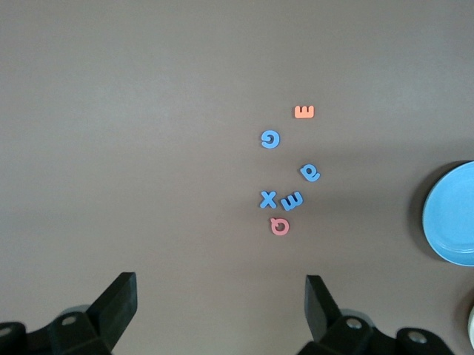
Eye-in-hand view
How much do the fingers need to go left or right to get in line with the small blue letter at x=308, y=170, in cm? 13.5 centimetres to the right.
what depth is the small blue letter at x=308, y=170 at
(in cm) 52.3 centimetres.
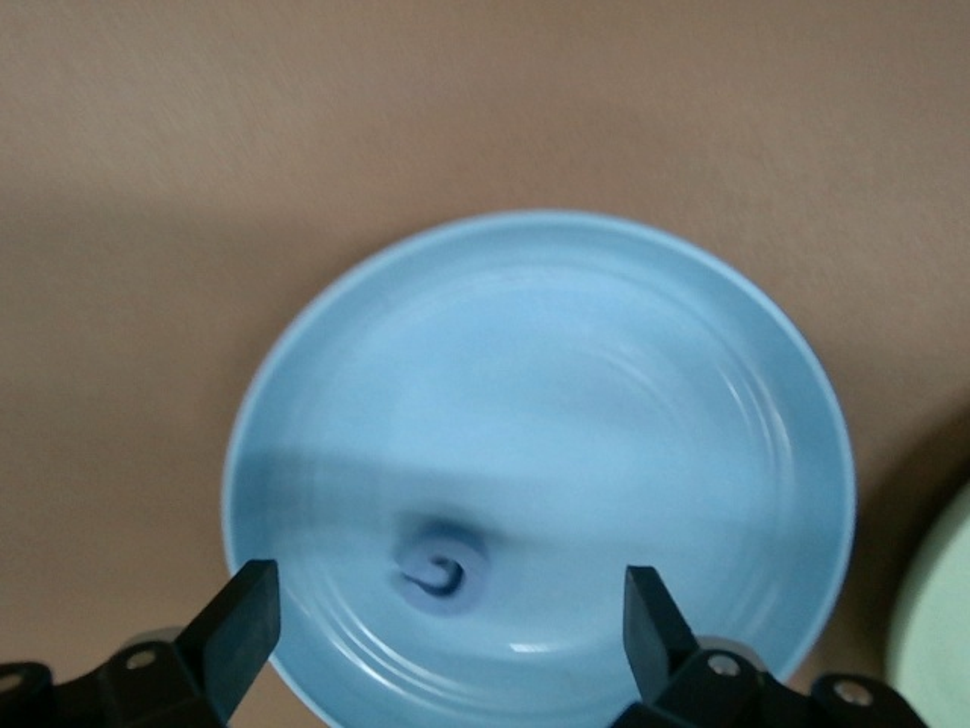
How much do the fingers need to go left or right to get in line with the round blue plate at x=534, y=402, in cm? 2.5 centimetres to the right.
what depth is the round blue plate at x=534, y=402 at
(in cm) 19.7 centimetres.
